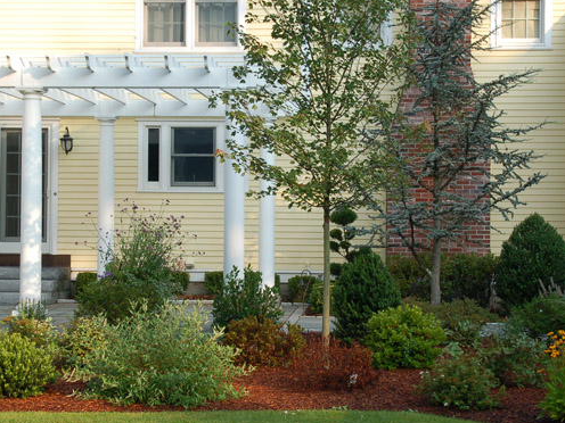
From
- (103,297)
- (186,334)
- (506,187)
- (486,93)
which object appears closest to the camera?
(186,334)

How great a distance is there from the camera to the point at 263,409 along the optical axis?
6513 mm

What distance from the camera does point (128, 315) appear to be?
9.05 meters

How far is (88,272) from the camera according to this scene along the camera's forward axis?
1459cm

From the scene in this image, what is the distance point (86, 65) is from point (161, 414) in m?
6.38

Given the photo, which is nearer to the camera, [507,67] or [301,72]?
[301,72]

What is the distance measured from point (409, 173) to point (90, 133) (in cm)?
657

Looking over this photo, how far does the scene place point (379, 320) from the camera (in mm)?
8366

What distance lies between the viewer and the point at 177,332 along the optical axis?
760 cm

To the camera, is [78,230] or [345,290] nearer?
[345,290]

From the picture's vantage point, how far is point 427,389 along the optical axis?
6.69m

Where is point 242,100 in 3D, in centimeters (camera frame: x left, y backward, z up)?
(39, -773, 107)

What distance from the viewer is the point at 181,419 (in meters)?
6.15

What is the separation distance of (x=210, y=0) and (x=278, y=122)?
8.42 ft

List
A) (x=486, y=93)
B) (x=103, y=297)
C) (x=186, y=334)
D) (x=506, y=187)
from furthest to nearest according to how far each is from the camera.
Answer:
(x=506, y=187) → (x=486, y=93) → (x=103, y=297) → (x=186, y=334)

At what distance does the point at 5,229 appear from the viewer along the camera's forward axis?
15.3 meters

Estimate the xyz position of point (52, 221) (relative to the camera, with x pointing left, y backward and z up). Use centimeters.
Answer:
(433, -1511, -18)

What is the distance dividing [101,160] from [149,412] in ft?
27.3

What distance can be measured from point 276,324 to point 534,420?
323 cm

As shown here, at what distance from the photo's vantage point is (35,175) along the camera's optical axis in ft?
35.1

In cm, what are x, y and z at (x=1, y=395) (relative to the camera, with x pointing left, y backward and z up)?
(243, -694, -159)

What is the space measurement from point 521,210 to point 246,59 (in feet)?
25.3
